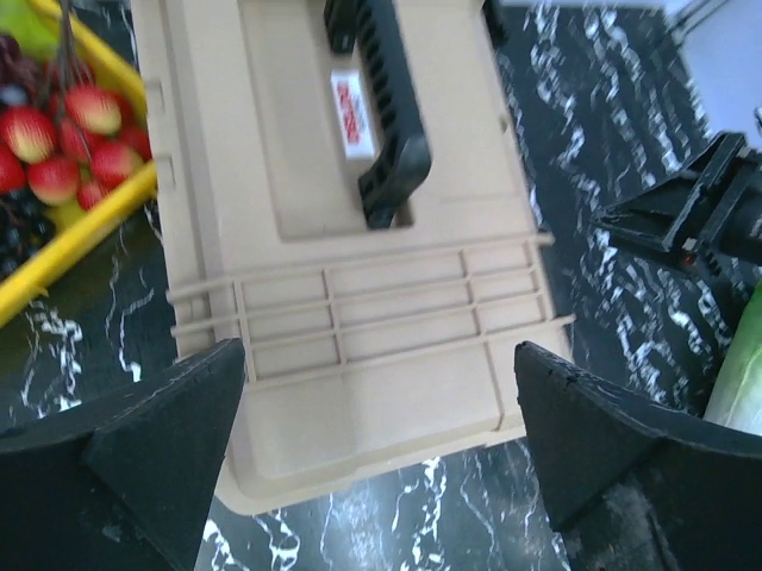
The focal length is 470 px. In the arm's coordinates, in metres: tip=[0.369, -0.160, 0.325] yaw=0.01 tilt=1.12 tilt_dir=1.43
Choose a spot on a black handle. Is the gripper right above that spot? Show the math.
Black handle: at (400, 167)
Going straight down, the gripper lands at: (322, 368)
Gap right in the picture ≈ 0.028 m
Gap up in the picture ≈ 0.099 m
Picture right, in the arm's axes = (cos(yaw), sin(yaw)) = (cos(0.01), sin(0.01)) = (1.000, 0.010)
Picture up, in the arm's axes = (-sin(yaw), cos(yaw)) = (-0.010, 1.000)
Move = gap right * picture right + gap up * picture up = 0.028 * (1.000, 0.010) + 0.099 * (-0.010, 1.000) = (0.027, 0.099) m
Goal = tip + move = (0.369, -0.160) + (0.027, 0.099) = (0.396, -0.061) m
Distance to move = sqrt(0.027^2 + 0.099^2) = 0.103 m
Lined up (within 0.02 m)? 0.103 >= 0.02, so no
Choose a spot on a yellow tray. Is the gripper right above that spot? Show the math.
Yellow tray: at (80, 231)
Going straight down, the gripper lands at: (322, 368)
Gap right in the picture ≈ -0.170 m
Gap up in the picture ≈ 0.111 m
Picture right, in the arm's axes = (cos(yaw), sin(yaw)) = (cos(0.01), sin(0.01)) = (1.000, 0.010)
Picture up, in the arm's axes = (-sin(yaw), cos(yaw)) = (-0.010, 1.000)
Move = gap right * picture right + gap up * picture up = -0.170 * (1.000, 0.010) + 0.111 * (-0.010, 1.000) = (-0.171, 0.109) m
Goal = tip + move = (0.369, -0.160) + (-0.171, 0.109) = (0.198, -0.051) m
Distance to move = sqrt((-0.171)^2 + 0.109^2) = 0.203 m
Lined up (within 0.02 m)? 0.203 >= 0.02, so no
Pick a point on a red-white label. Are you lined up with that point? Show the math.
Red-white label: at (355, 127)
Going straight down, the gripper lands at: (322, 368)
Gap right in the picture ≈ 0.018 m
Gap up in the picture ≈ 0.155 m
Picture right, in the arm's axes = (cos(yaw), sin(yaw)) = (cos(0.01), sin(0.01)) = (1.000, 0.010)
Picture up, in the arm's axes = (-sin(yaw), cos(yaw)) = (-0.010, 1.000)
Move = gap right * picture right + gap up * picture up = 0.018 * (1.000, 0.010) + 0.155 * (-0.010, 1.000) = (0.016, 0.155) m
Goal = tip + move = (0.369, -0.160) + (0.016, 0.155) = (0.385, -0.005) m
Distance to move = sqrt(0.016^2 + 0.155^2) = 0.156 m
Lined up (within 0.02 m)? 0.156 >= 0.02, so no
